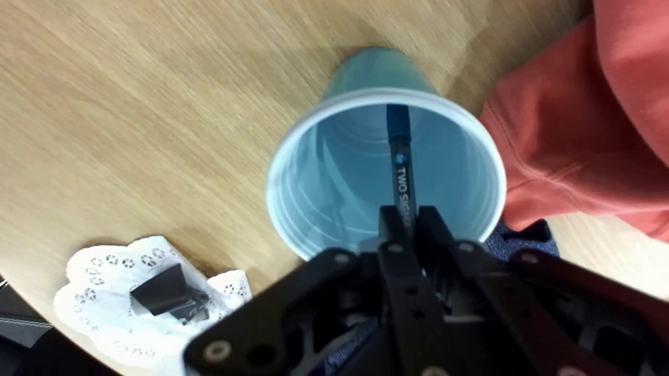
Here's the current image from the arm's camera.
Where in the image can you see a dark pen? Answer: (400, 152)
